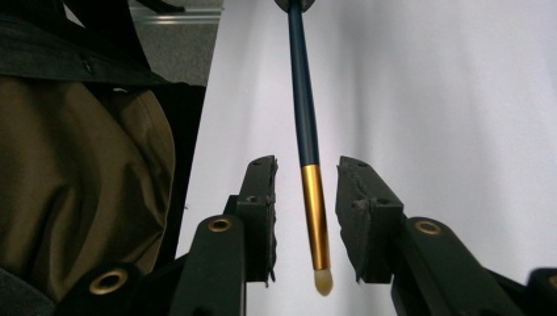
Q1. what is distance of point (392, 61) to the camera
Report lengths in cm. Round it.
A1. 25 centimetres

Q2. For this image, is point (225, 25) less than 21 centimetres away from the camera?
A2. nope

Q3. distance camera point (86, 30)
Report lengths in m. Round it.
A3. 0.32 metres

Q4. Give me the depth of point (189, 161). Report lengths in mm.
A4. 346 millimetres

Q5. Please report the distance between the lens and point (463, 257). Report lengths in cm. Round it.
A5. 6 centimetres

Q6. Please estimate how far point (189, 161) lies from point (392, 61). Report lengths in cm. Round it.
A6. 25 centimetres

